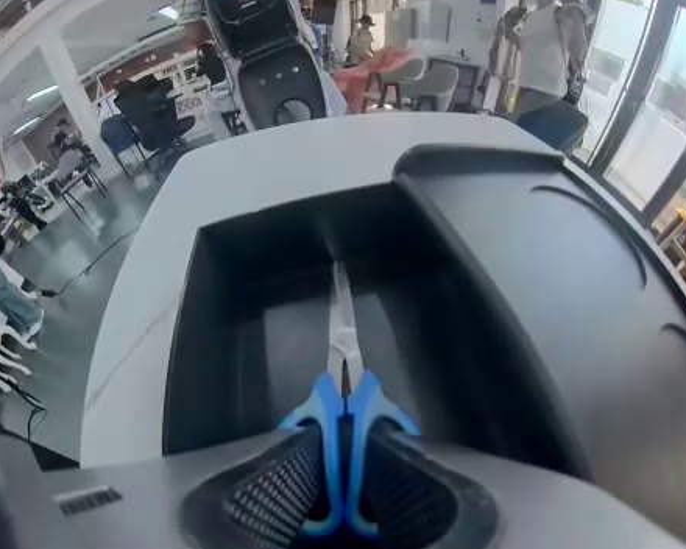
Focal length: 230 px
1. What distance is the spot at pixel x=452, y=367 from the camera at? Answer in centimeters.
The spot at pixel x=452, y=367 appears at a camera distance of 12.9 centimeters.
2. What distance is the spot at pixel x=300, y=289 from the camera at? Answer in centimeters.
The spot at pixel x=300, y=289 appears at a camera distance of 16.7 centimeters.
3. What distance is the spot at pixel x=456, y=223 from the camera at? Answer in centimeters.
The spot at pixel x=456, y=223 appears at a camera distance of 10.0 centimeters.
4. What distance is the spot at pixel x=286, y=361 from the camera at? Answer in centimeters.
The spot at pixel x=286, y=361 appears at a camera distance of 13.7 centimeters.
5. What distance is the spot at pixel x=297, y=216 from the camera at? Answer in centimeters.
The spot at pixel x=297, y=216 appears at a camera distance of 14.2 centimeters.
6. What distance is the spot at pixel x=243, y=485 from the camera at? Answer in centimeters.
The spot at pixel x=243, y=485 appears at a camera distance of 5.2 centimeters.
